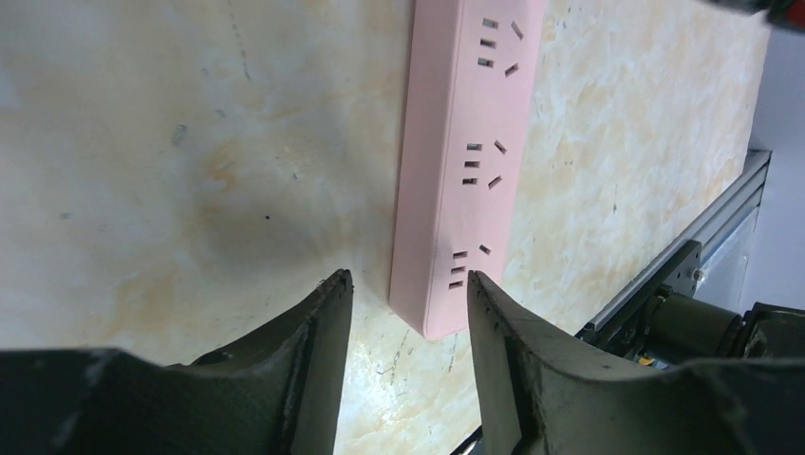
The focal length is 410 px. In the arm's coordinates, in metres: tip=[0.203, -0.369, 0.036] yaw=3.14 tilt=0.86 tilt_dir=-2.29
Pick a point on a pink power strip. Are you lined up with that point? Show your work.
Pink power strip: pixel (477, 35)
Where the gripper would land, going straight down: (369, 260)
Offset right in the image ≈ 0.024 m
Offset up in the image ≈ 0.084 m
Image right, in the arm's axes = (cos(yaw), sin(yaw)) = (cos(3.14), sin(3.14)) = (-1.000, 0.002)
Image up, in the arm's axes = (-sin(yaw), cos(yaw)) = (-0.002, -1.000)
Move = offset right × image right + offset up × image up = 0.024 × (-1.000, 0.002) + 0.084 × (-0.002, -1.000) = (-0.024, -0.084) m
New position = tip + move = (0.203, -0.369) + (-0.024, -0.084) = (0.179, -0.453) m
Distance to move = √((-0.024)² + (-0.084)²) = 0.087 m
Lined up (within 0.02 m)? 0.087 ≥ 0.02, so no
